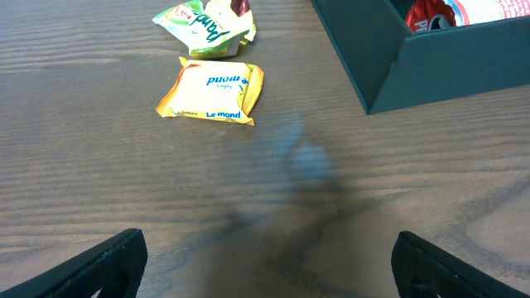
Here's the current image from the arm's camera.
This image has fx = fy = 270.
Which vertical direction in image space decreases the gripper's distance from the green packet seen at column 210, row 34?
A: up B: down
A
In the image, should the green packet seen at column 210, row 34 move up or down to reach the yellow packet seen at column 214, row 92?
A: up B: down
B
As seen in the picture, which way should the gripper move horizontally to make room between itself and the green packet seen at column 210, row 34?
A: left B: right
B
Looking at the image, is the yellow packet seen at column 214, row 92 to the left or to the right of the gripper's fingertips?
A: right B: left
B
